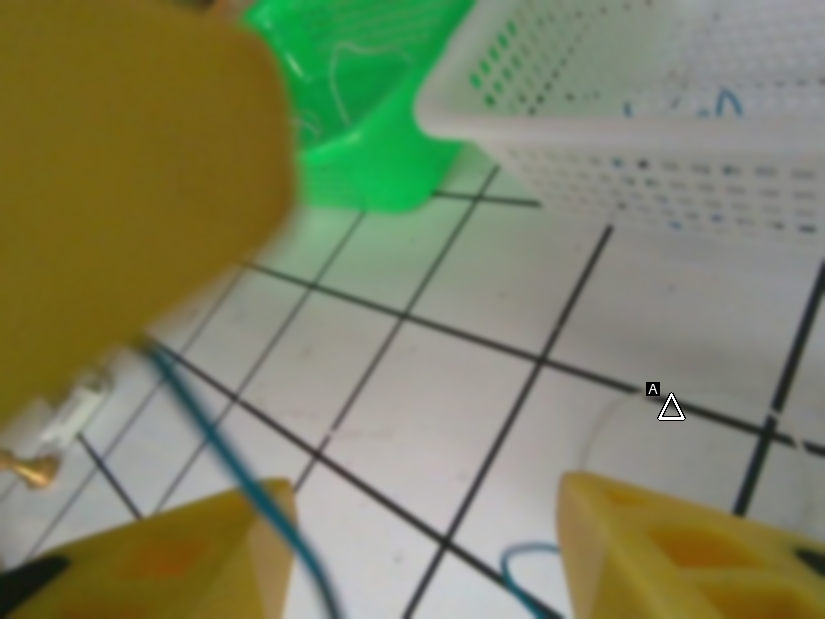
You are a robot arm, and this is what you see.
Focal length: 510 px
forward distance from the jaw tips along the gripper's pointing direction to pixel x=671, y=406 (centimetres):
11.0
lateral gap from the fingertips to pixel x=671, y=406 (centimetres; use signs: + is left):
-10.9
